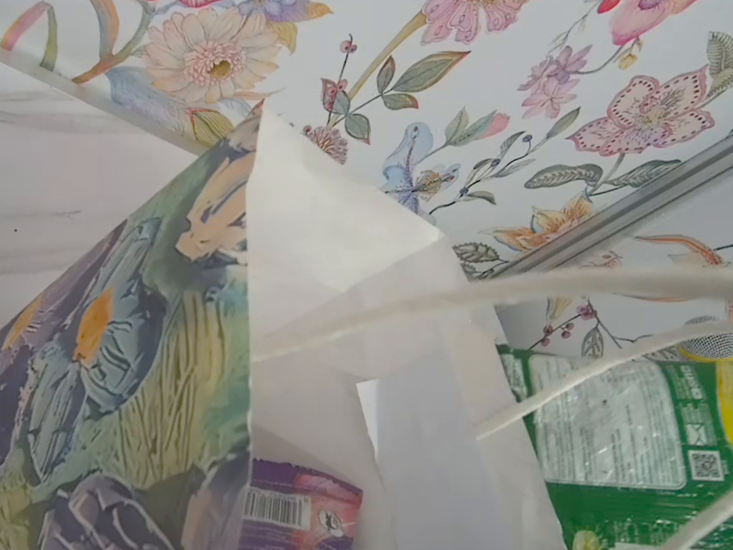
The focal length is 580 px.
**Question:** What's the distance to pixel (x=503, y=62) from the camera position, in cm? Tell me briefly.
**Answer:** Pixel (x=503, y=62) sits 71.1 cm from the camera.

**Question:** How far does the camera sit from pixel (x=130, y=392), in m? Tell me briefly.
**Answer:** Along the camera's viewing axis, pixel (x=130, y=392) is 0.118 m out.

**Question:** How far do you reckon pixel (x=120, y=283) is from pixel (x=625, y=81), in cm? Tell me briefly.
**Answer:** In the real scene, pixel (x=120, y=283) and pixel (x=625, y=81) are separated by 77.3 cm, point to point.

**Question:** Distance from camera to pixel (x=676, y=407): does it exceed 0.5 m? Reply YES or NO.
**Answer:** NO

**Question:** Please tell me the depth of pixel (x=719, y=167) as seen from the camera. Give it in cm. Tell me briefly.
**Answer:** From the lens, pixel (x=719, y=167) is about 92.7 cm away.

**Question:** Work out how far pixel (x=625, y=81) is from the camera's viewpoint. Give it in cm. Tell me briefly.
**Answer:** The camera sees pixel (x=625, y=81) at a depth of 78.8 cm.

